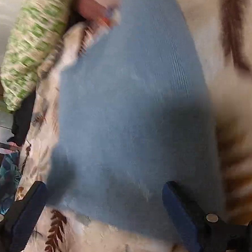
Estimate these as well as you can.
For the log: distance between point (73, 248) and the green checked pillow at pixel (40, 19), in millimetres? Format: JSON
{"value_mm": 516}

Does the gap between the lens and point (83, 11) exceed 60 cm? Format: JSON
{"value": false}

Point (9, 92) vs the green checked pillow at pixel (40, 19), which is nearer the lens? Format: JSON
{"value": "green checked pillow at pixel (40, 19)"}

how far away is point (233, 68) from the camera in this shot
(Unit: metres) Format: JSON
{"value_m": 0.126}

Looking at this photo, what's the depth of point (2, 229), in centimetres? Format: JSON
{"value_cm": 5.4}

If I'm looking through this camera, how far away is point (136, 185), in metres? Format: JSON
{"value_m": 0.159}

